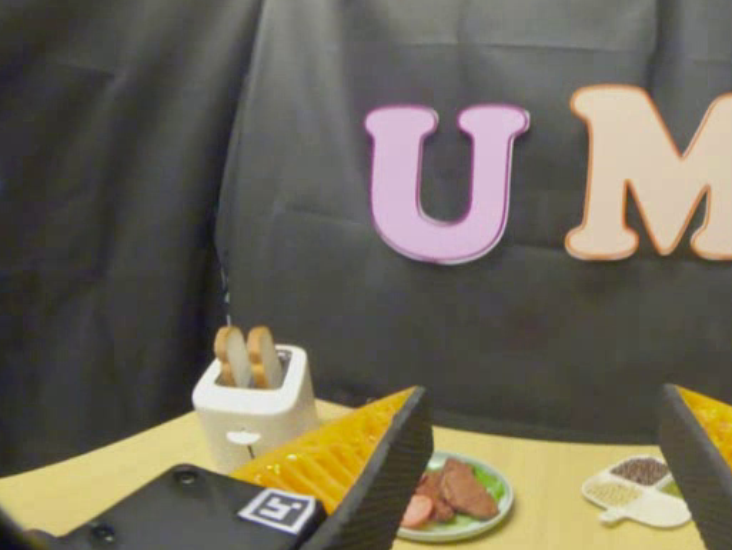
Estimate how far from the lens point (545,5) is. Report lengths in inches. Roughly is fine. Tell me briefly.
Maybe 27 inches.
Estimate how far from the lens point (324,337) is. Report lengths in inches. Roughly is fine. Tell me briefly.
Maybe 37 inches.
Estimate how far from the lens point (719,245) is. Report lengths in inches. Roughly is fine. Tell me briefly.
Maybe 23 inches.
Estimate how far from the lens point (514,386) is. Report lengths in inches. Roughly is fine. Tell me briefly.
Maybe 30 inches.
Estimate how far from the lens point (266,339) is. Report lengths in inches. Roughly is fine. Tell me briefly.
Maybe 24 inches.
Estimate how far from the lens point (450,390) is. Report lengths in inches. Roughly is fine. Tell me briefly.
Maybe 33 inches.
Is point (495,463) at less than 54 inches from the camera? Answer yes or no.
yes
